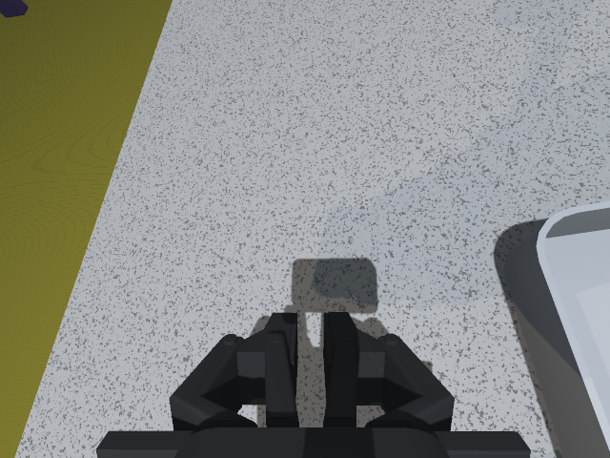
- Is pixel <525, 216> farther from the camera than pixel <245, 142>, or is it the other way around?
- Pixel <245, 142>.
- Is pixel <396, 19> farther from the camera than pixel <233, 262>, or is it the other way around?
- Pixel <396, 19>.
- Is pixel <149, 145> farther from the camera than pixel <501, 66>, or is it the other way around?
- Pixel <149, 145>.
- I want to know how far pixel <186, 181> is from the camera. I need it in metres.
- 0.219 metres.
